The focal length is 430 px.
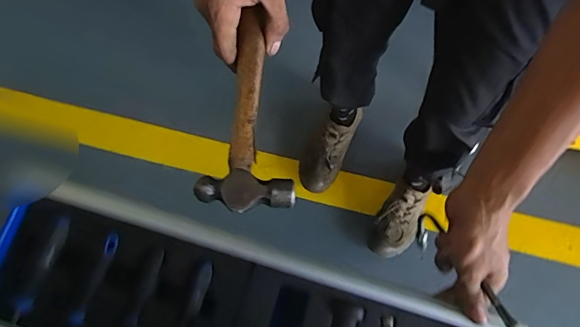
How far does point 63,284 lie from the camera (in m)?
0.50

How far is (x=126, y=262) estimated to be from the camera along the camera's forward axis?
510 millimetres

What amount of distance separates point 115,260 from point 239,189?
212mm

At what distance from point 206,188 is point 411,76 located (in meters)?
0.83

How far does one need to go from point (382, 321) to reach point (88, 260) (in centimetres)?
34.7

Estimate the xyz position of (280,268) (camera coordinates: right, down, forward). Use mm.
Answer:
(-10, 121, 498)

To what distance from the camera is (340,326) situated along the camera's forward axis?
1.583 ft

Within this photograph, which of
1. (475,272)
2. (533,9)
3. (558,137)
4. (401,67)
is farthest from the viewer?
(401,67)

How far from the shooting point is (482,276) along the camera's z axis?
432 mm

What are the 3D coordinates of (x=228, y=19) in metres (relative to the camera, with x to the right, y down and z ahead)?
(-0.057, -0.134, 0.405)

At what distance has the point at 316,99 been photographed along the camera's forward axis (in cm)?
118.7

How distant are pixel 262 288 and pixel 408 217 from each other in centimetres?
67.9

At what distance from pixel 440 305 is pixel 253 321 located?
205mm

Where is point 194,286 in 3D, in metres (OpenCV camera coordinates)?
(-0.110, 0.142, 0.501)

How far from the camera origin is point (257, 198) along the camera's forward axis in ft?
1.32

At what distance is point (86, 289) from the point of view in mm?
498

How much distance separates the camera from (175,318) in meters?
0.49

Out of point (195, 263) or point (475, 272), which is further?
point (195, 263)

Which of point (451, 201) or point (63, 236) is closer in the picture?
point (451, 201)

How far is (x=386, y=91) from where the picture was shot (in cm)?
113.6

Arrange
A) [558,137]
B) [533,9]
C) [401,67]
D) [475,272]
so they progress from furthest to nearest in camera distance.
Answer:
[401,67] → [533,9] → [475,272] → [558,137]

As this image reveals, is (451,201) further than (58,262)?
No

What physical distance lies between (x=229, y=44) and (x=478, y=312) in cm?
36.9
